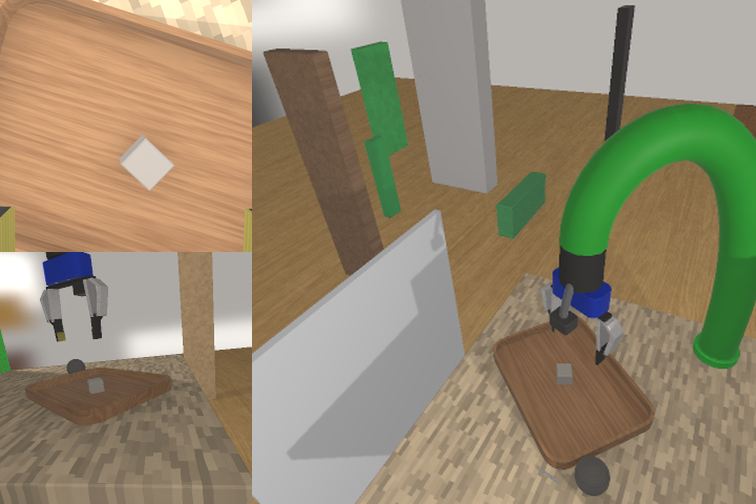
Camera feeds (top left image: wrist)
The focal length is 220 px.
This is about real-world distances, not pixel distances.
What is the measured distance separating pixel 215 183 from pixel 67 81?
0.169 m

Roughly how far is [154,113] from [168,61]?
49 mm

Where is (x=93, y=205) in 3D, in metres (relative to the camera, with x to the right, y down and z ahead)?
(-0.032, 0.077, 0.213)

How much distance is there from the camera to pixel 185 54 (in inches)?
8.25

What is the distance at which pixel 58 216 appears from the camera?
212 millimetres

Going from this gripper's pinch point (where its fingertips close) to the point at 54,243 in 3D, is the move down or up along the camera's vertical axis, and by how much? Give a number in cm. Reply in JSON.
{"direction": "down", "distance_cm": 6.9}

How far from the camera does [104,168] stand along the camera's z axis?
212 mm

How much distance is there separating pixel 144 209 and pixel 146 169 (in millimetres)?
53

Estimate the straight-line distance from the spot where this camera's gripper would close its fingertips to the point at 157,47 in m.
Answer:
0.164

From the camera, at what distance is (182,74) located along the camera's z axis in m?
0.211

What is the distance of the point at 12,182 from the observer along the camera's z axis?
0.207m

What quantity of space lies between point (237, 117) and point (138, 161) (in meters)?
0.104

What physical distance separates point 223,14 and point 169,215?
19.4cm

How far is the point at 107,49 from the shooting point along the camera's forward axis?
0.205m

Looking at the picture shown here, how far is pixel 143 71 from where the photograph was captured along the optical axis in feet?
0.683

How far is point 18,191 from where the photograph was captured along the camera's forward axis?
8.20 inches

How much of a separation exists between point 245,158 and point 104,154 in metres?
0.133

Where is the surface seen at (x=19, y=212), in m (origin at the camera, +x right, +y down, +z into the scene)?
(-0.102, 0.083, 0.209)

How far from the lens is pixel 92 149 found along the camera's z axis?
0.210m

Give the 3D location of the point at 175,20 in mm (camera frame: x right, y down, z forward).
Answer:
(45, -97, 210)
